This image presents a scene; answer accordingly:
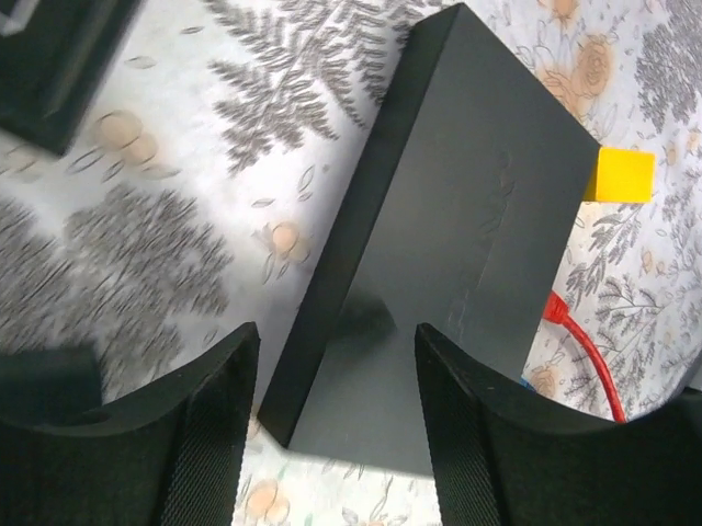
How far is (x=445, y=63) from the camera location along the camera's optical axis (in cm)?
15.7

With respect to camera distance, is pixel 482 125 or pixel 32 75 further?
pixel 482 125

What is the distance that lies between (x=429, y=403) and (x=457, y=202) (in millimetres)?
73

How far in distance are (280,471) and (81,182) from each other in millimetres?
118

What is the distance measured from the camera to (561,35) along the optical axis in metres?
0.23

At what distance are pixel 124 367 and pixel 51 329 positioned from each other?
0.075 ft

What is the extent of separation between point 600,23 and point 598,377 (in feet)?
0.64

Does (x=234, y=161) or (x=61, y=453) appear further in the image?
(x=234, y=161)

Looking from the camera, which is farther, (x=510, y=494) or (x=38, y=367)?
(x=38, y=367)

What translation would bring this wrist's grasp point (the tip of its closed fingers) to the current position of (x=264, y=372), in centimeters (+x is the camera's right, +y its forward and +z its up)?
(-2.6, 1.4, -1.7)

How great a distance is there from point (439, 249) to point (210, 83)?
0.09 m

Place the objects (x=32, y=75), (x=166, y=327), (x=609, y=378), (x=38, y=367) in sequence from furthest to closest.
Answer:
(x=609, y=378), (x=166, y=327), (x=38, y=367), (x=32, y=75)

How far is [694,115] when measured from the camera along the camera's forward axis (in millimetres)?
306

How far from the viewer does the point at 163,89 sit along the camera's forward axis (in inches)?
5.33

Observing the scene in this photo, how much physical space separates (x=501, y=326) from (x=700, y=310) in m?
0.25

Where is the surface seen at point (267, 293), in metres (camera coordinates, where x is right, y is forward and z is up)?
(-0.029, 0.160, -0.010)

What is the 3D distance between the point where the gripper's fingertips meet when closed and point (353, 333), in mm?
5

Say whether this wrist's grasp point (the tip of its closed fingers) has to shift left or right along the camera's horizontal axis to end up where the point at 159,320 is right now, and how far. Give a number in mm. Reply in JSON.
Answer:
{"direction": "left", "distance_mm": 54}

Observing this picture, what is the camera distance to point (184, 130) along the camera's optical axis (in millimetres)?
140

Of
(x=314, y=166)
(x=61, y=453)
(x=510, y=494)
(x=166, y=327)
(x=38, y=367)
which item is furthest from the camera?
(x=314, y=166)

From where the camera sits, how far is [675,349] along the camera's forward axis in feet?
1.09

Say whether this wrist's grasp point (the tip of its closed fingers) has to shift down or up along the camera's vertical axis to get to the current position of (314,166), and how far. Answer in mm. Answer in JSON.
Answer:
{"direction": "up", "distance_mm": 54}

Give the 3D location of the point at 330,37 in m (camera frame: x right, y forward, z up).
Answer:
(-0.007, 0.162, 0.077)

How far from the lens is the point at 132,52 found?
13.0cm

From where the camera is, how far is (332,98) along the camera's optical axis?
165mm

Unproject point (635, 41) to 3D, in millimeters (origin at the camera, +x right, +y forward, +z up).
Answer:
(156, 259, 122)

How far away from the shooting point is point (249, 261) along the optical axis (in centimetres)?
15.6
